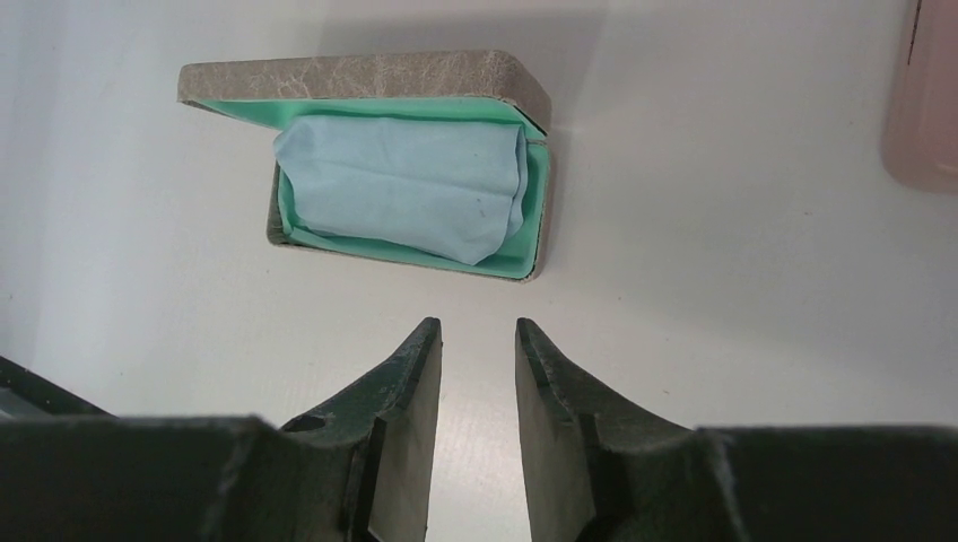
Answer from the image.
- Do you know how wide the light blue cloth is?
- 65 mm
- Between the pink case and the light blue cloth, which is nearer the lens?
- The pink case
